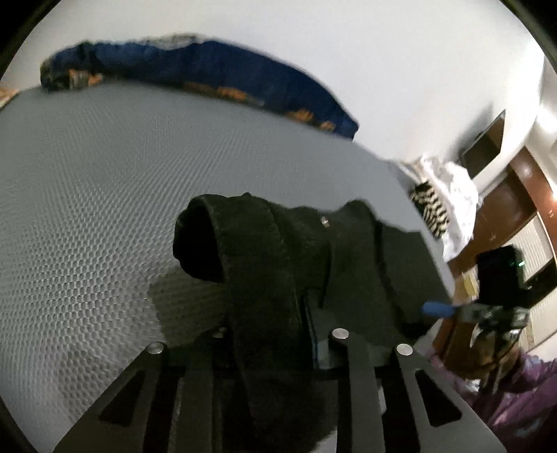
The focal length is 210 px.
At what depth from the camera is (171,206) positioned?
17.6cm

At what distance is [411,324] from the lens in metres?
0.237

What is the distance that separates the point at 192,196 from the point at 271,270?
0.142m

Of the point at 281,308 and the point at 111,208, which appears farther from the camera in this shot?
the point at 111,208

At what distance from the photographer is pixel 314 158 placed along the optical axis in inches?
15.48

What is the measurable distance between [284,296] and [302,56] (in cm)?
56.7

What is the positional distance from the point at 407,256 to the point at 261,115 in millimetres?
385

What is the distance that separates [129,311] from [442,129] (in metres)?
1.365

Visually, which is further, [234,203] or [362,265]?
[362,265]

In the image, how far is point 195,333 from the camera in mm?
130

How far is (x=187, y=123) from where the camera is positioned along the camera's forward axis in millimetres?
254

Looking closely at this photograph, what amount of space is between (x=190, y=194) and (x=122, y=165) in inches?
3.30

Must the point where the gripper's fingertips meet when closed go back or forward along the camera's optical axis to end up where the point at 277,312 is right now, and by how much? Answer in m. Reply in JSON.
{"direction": "back", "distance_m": 0.045}

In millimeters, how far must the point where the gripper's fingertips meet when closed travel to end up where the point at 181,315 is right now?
71

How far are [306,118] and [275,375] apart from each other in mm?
528

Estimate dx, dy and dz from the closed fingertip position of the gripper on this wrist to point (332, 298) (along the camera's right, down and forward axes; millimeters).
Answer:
(52, 26, 67)

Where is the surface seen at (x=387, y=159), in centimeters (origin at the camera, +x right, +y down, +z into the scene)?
(52.2, -36.9, 89.2)

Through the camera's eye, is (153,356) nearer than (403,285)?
Yes

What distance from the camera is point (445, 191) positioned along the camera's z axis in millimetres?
921

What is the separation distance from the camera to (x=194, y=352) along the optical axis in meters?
0.067

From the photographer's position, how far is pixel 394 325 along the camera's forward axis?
0.231 m

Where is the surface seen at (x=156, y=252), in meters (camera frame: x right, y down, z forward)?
(-0.096, 0.012, 0.148)

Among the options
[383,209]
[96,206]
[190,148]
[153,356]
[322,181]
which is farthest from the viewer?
[383,209]

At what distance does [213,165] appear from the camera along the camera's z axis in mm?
235

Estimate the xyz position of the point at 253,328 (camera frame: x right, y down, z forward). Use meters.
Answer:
(-0.010, 0.038, 0.081)

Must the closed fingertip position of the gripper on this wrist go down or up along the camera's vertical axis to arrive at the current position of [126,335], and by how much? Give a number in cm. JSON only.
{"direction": "down", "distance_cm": 3.0}

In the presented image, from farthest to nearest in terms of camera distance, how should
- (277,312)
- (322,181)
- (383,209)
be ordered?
1. (383,209)
2. (322,181)
3. (277,312)
